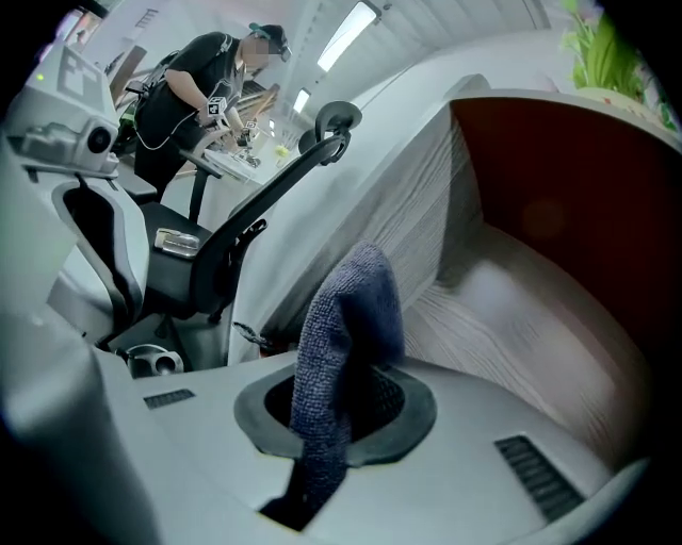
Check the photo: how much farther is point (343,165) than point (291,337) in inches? 14.8 in
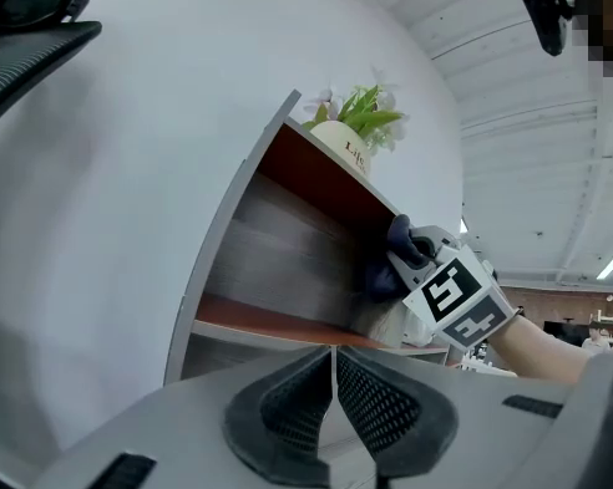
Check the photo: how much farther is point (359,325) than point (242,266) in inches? 2.8 in
